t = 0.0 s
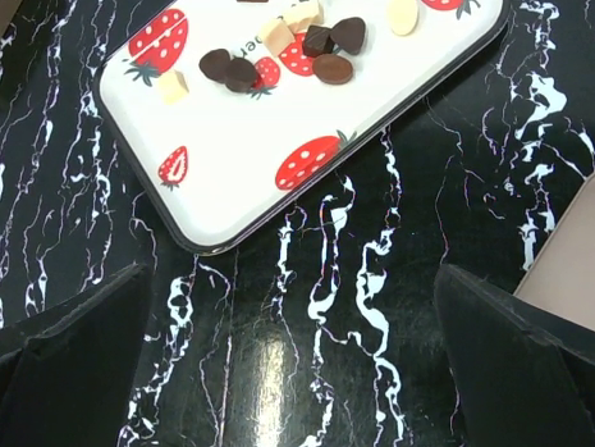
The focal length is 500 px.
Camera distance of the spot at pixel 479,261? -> roughly 37.4 centimetres
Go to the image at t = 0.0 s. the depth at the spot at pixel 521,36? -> roughly 40.7 centimetres
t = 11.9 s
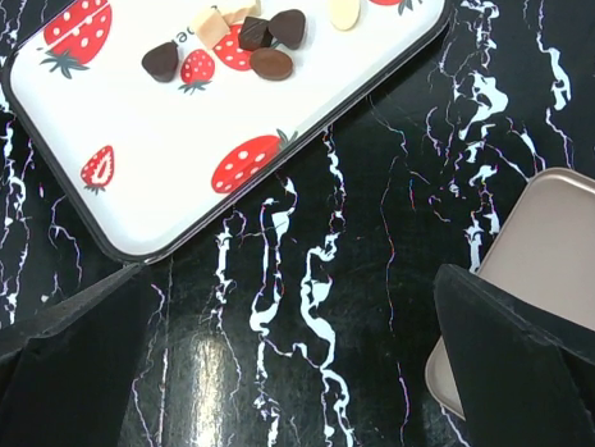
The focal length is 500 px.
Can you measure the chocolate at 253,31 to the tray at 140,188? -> roughly 16.3 centimetres
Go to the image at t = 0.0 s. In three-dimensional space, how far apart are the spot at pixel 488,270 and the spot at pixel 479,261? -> roughly 0.9 centimetres
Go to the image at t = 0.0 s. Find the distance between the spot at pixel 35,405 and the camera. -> roughly 8.5 centimetres
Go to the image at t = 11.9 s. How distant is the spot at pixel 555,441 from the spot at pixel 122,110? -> roughly 43.3 centimetres
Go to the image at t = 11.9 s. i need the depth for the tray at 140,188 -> roughly 41.9 centimetres
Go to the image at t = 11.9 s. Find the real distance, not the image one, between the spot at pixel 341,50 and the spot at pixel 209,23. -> roughly 11.6 centimetres
